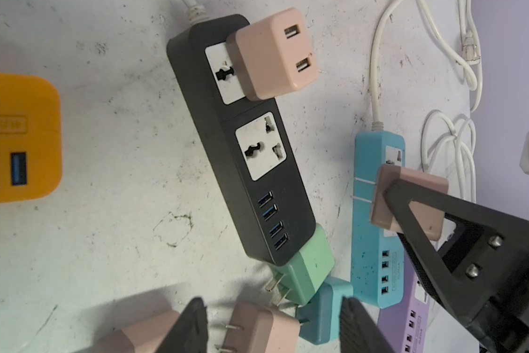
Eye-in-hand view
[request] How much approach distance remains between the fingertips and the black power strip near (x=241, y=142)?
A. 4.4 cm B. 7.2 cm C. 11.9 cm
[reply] C.
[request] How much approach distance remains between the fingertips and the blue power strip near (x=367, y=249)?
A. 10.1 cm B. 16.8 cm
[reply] B.
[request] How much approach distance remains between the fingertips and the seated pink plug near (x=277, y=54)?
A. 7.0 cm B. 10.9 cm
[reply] B.
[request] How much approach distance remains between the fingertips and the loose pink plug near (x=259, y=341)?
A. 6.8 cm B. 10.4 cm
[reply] A.
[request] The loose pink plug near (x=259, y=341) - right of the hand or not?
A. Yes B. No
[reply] B.
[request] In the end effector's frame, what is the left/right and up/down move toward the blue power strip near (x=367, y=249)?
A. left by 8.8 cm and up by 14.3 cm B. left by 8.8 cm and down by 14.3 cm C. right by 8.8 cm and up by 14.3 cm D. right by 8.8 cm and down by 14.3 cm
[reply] D.
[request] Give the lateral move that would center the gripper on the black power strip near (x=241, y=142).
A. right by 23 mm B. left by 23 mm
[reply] B.
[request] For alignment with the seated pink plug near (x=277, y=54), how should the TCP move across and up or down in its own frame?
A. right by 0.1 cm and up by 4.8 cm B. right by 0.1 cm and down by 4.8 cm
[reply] A.
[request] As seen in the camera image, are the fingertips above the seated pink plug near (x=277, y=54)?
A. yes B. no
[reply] B.
